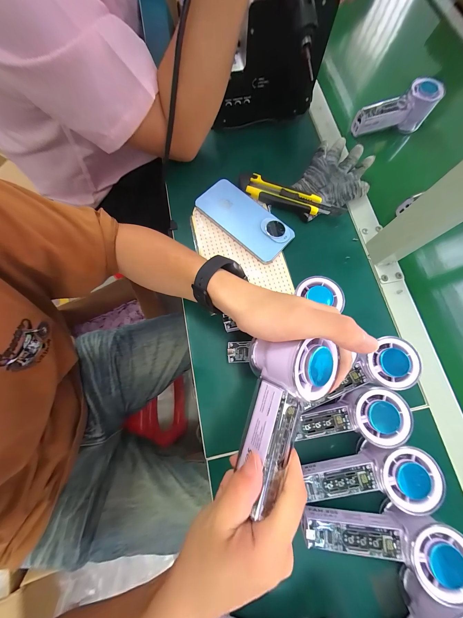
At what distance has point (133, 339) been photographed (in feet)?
1.583

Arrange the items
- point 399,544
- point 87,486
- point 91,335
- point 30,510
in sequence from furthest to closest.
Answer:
point 91,335, point 87,486, point 30,510, point 399,544

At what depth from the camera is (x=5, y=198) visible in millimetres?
215

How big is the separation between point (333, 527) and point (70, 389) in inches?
16.90

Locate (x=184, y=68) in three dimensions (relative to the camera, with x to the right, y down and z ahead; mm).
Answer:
(-50, -254, 227)

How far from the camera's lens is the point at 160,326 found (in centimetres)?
52.5

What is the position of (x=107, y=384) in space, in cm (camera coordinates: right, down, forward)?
(-25.4, 15.4, 44.1)

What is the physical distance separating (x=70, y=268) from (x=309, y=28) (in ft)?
1.342

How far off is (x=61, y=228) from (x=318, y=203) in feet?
1.192

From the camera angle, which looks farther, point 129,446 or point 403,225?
point 129,446

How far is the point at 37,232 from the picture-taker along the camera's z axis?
232 millimetres

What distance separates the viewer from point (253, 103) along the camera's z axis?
0.378 metres

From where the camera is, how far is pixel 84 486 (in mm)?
378

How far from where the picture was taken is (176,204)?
0.399 metres

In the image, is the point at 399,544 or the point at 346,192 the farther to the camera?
the point at 346,192

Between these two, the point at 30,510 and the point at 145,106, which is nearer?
the point at 145,106

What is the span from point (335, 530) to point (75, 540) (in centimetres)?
40.5

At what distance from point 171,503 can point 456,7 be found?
52.23 inches

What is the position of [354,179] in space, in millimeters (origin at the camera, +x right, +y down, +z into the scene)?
(208, -220, 363)

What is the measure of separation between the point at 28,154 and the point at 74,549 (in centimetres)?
70.1

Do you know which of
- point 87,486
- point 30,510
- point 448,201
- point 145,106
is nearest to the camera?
point 448,201

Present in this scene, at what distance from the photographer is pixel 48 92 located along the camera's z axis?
10.18 inches

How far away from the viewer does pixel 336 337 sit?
0.475ft
